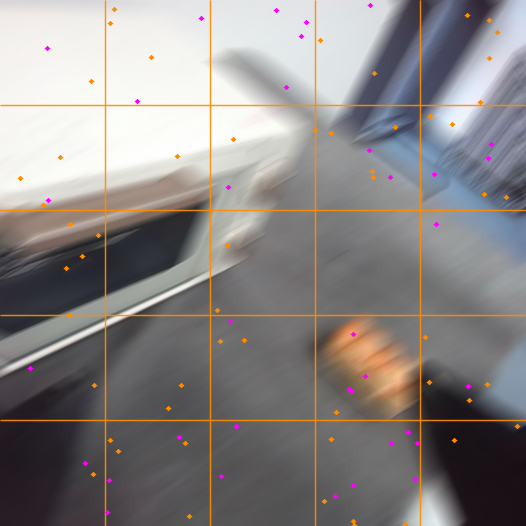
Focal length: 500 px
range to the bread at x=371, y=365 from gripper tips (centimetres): 41.1
